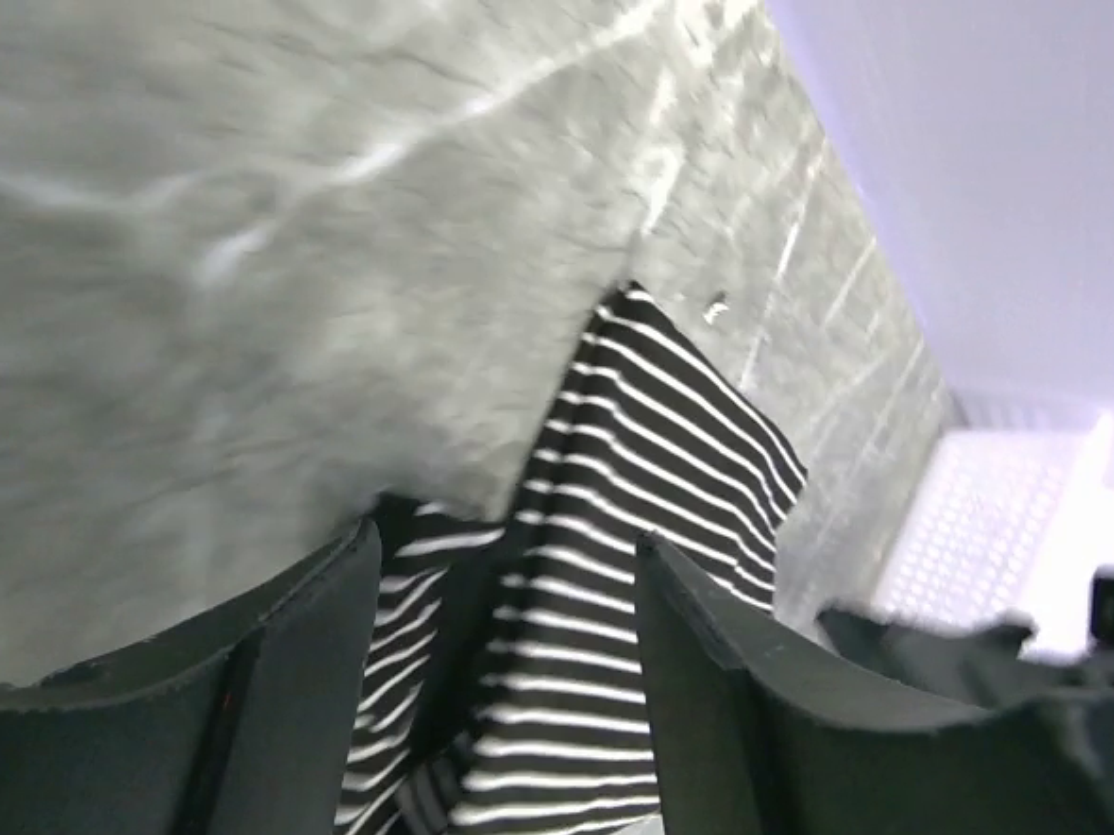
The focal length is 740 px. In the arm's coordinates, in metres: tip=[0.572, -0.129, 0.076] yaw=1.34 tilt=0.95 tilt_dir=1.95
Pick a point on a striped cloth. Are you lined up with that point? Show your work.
Striped cloth: at (540, 766)
Spot straight below the gripper: (352, 474)
Offset right in the image ≈ 0.039 m
Offset up in the image ≈ -0.105 m
Image right, in the arm's axes = (cos(yaw), sin(yaw)) = (cos(1.34), sin(1.34)) = (0.229, 0.973)
Image up, in the arm's axes = (-sin(yaw), cos(yaw)) = (-0.973, 0.229)
Move = offset right × image right + offset up × image up = 0.039 × (0.229, 0.973) + (-0.105) × (-0.973, 0.229) = (0.111, 0.014) m
Target = tip + move = (0.572, -0.129) + (0.111, 0.014) = (0.683, -0.115) m
Distance to move = √(0.111² + 0.014²) = 0.112 m
Lined up (within 0.02 m)? 0.112 ≥ 0.02, so no
